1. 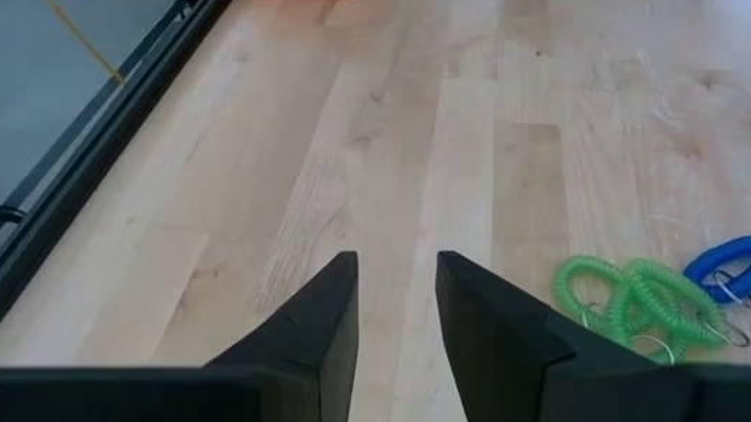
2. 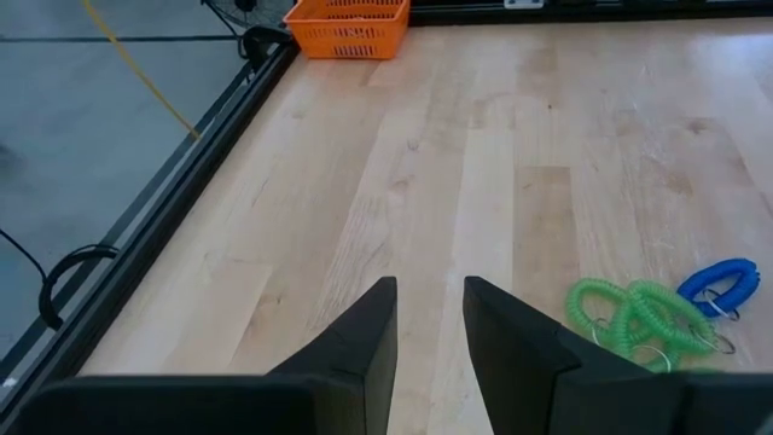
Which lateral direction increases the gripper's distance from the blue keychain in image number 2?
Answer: left
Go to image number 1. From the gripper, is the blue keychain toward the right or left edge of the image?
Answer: right
